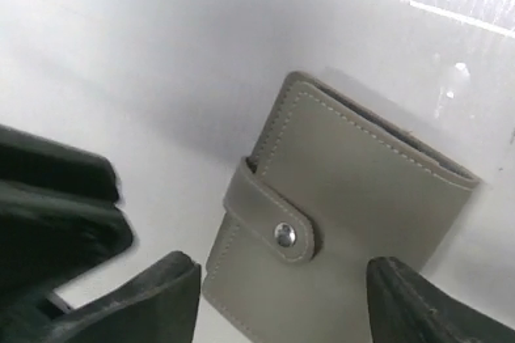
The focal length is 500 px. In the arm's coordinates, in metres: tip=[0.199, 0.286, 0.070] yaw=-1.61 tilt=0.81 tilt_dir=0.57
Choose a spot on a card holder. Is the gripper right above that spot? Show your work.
Card holder: pixel (336, 190)
Going straight down, the gripper lands at: (348, 233)
Error right in the picture ≈ -0.005 m
Error up in the picture ≈ 0.016 m
Picture right, in the arm's axes = (cos(yaw), sin(yaw)) = (cos(-1.61), sin(-1.61)) = (-0.039, -0.999)
Picture up, in the arm's axes = (-sin(yaw), cos(yaw)) = (0.999, -0.039)
Move = error right × picture right + error up × picture up = -0.005 × (-0.039, -0.999) + 0.016 × (0.999, -0.039) = (0.016, 0.004) m
New position = tip + move = (0.199, 0.286) + (0.016, 0.004) = (0.215, 0.290) m
Distance to move = √(0.016² + 0.004²) = 0.016 m
Lined up (within 0.02 m)? 0.016 < 0.02, so yes
